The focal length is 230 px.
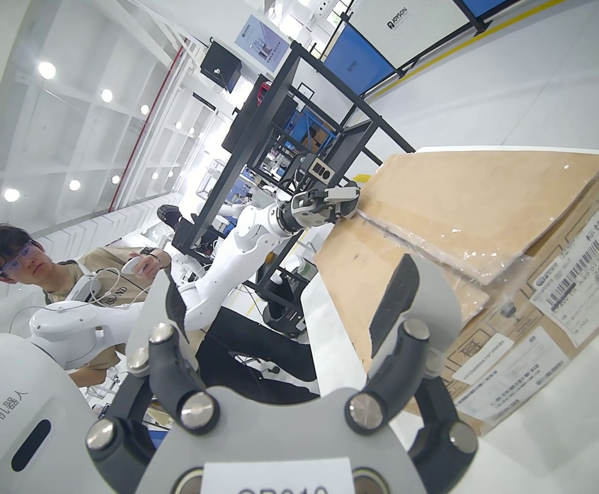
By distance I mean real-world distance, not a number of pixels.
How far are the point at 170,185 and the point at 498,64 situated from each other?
240.06 inches

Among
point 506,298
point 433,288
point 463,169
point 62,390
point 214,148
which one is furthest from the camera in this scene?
point 214,148

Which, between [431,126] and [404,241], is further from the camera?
[431,126]

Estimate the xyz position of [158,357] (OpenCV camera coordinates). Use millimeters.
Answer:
(-44, 36, 69)

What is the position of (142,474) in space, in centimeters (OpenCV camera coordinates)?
(-3.9, 5.7, 5.0)

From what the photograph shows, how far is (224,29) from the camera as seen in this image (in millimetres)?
3043

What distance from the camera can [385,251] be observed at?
25.8 centimetres

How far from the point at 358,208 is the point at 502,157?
0.635 feet

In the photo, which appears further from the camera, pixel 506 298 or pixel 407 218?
pixel 407 218

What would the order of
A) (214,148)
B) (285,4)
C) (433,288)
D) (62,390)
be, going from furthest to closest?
(214,148) → (285,4) → (62,390) → (433,288)

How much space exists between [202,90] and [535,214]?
5.656m

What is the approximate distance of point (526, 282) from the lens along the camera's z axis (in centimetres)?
14.3

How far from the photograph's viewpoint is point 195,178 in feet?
17.564

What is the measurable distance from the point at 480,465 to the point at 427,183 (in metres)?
0.308

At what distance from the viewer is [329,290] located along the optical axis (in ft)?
1.119

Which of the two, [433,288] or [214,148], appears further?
[214,148]

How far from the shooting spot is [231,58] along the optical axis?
139.25 inches

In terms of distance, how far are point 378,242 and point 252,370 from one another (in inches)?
37.50

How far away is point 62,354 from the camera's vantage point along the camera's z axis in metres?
0.394

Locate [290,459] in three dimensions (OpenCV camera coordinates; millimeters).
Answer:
(-2, 50, 50)

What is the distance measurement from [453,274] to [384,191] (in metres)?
0.186

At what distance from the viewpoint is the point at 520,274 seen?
14.1 centimetres

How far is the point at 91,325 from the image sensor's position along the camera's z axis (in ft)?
1.445
